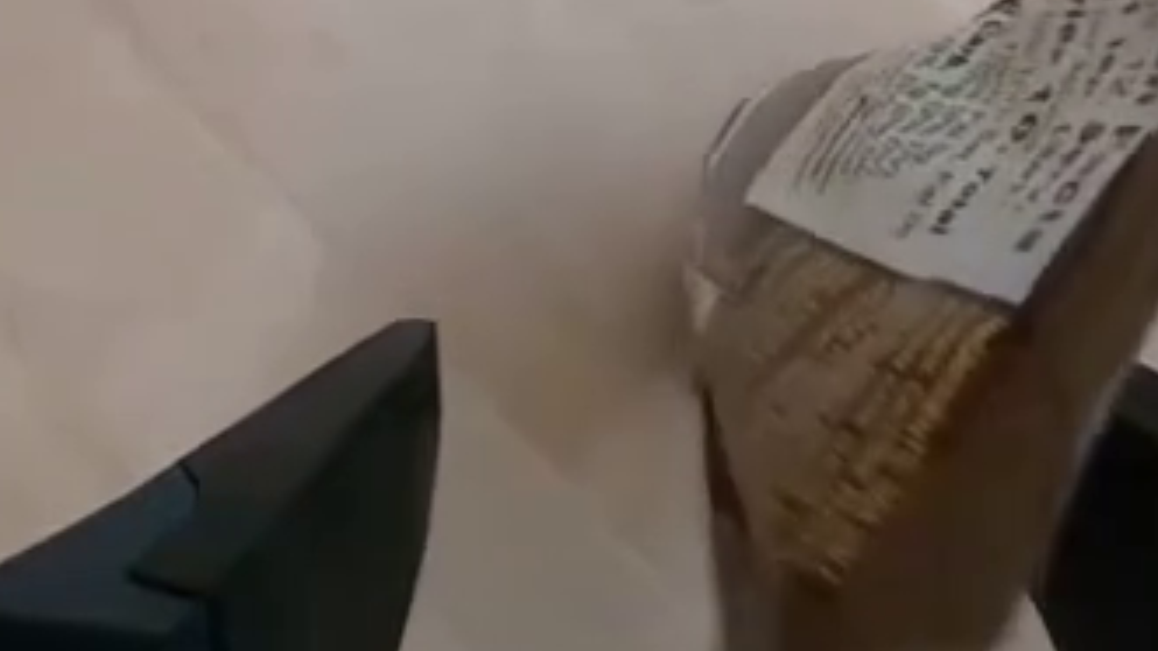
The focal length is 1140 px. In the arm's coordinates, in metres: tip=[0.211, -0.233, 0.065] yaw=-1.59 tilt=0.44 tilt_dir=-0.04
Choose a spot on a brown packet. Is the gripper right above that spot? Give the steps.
Brown packet: at (1009, 309)
Where the gripper would land: (705, 364)
Offset right in the image ≈ 0.016 m
Offset up in the image ≈ 0.007 m
Image right, in the arm's axes = (cos(yaw), sin(yaw)) = (cos(-1.59), sin(-1.59)) = (-0.019, -1.000)
Image up, in the arm's axes = (-sin(yaw), cos(yaw)) = (1.000, -0.019)
Move = offset right · image right + offset up · image up = 0.016 · (-0.019, -1.000) + 0.007 · (1.000, -0.019) = (0.007, -0.016) m
Target = tip + move = (0.211, -0.233) + (0.007, -0.016) = (0.218, -0.249) m
Distance to move = √(0.007² + (-0.016)²) = 0.017 m
Lined up (within 0.02 m)? 0.017 < 0.02, so yes
